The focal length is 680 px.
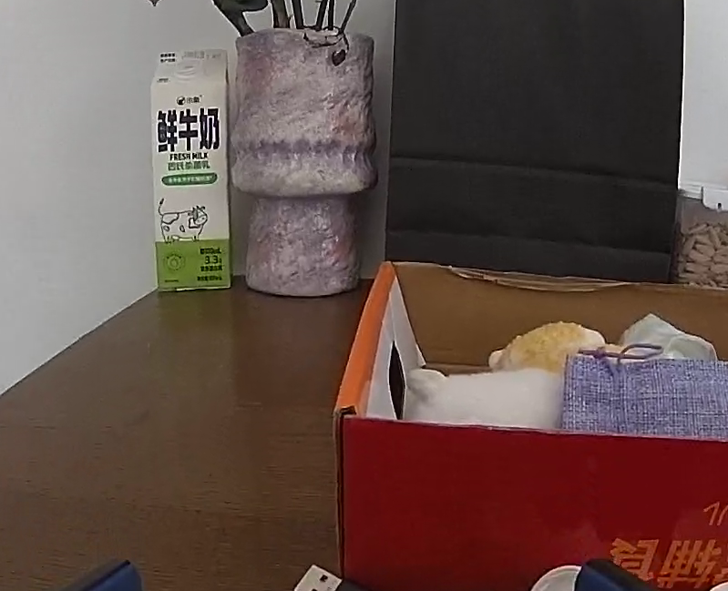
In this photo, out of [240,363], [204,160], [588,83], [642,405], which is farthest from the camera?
[204,160]

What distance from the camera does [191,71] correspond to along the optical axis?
61.2 cm

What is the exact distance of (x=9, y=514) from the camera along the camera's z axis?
26.2 cm

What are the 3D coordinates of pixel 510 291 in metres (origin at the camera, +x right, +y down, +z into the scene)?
(0.090, -0.003, 0.413)

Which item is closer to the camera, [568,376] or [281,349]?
[568,376]

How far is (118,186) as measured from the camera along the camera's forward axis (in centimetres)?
74.0

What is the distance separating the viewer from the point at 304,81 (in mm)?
568

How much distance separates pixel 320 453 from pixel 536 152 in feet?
1.176

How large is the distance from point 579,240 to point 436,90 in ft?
0.588

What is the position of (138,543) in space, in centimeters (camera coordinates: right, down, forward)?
(-9.1, 9.8, 25.0)

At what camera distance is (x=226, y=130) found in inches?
24.48

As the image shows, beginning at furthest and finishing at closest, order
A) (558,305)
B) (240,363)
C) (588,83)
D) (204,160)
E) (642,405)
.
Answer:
(204,160)
(588,83)
(240,363)
(558,305)
(642,405)

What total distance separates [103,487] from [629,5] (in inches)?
21.59

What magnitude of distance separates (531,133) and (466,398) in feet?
1.165

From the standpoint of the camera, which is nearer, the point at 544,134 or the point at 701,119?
the point at 544,134

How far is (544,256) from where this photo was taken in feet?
1.921

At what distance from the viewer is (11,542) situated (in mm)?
244

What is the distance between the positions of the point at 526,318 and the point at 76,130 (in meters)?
0.576

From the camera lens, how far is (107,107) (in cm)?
72.1

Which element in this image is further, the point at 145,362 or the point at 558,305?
the point at 145,362

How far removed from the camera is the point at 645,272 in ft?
1.884

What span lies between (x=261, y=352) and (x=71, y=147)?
1.423ft

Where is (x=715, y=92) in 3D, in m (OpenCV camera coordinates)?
(0.370, -0.229, 0.637)
